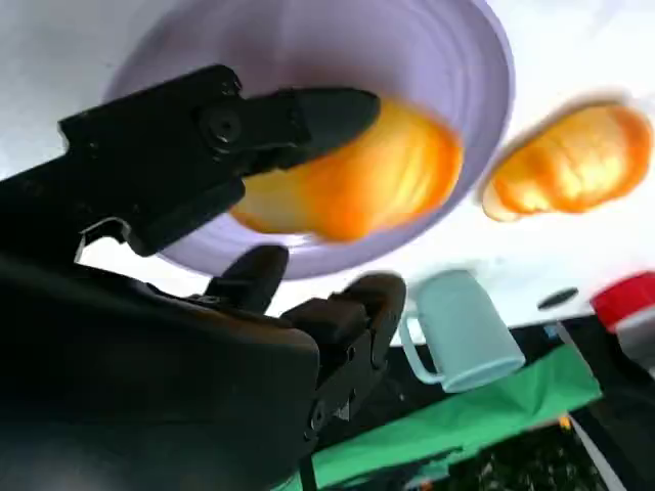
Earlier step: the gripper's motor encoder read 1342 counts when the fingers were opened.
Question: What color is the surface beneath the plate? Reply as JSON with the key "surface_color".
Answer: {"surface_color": "white"}

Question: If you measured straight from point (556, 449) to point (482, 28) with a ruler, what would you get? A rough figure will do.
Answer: roughly 424 centimeters

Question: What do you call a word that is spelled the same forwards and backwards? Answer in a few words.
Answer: A palindrome

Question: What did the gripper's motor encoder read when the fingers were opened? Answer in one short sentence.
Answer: The encoder read 1342 counts.

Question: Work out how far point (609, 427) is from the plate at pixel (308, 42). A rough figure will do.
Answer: roughly 129 centimeters

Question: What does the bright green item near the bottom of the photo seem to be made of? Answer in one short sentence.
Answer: It seems to be made of fabric.

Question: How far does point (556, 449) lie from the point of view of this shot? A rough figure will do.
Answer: roughly 346 centimeters

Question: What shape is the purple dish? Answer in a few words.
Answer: Round

